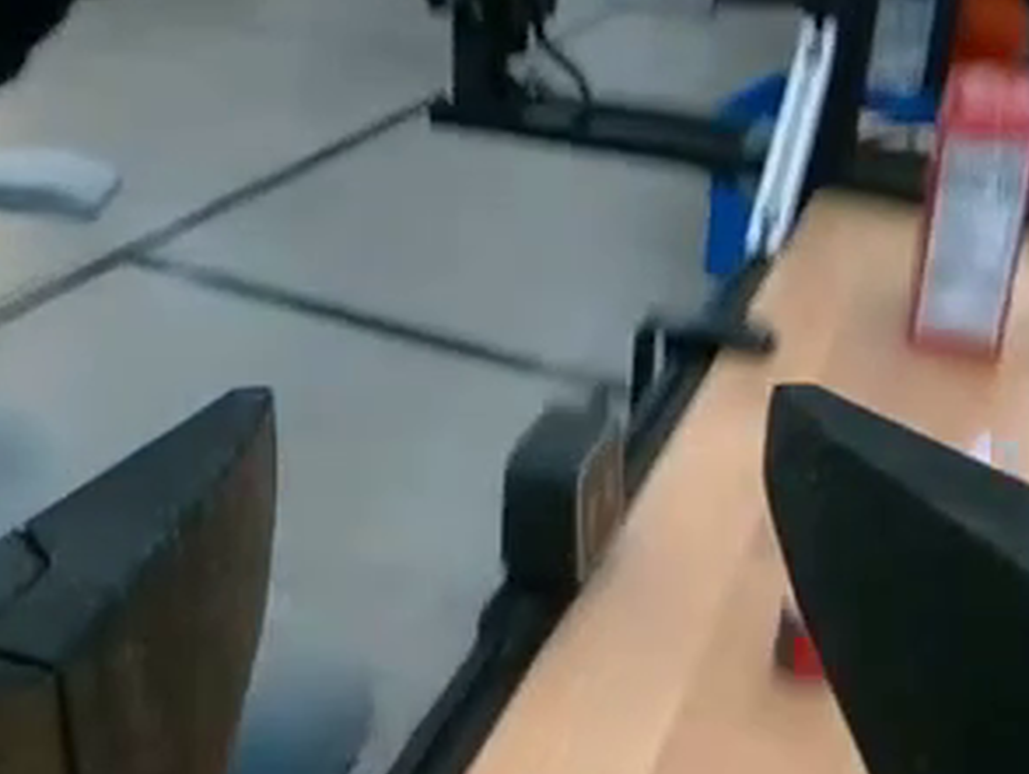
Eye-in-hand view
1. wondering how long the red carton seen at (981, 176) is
5.2 inches.
